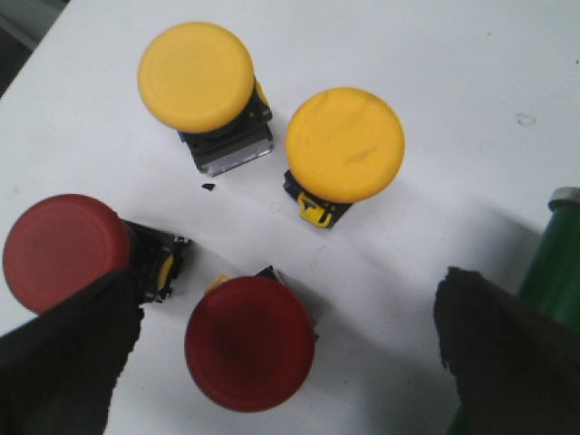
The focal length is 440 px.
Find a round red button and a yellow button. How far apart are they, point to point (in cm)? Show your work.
Round red button: pixel (250, 331), depth ≈ 13.0 cm
Yellow button: pixel (345, 140), depth ≈ 14.0 cm
Gap in the image plane ≈ 6.4 cm
Depth gap = 14.0 - 13.0 = 1.0 cm
Straight-line distance = √(gap in the image plane² + depth gap²) = √(6.4² + 1.0²) = 6.5 cm
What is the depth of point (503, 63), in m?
0.22
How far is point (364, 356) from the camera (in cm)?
19.9
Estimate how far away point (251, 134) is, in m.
0.18
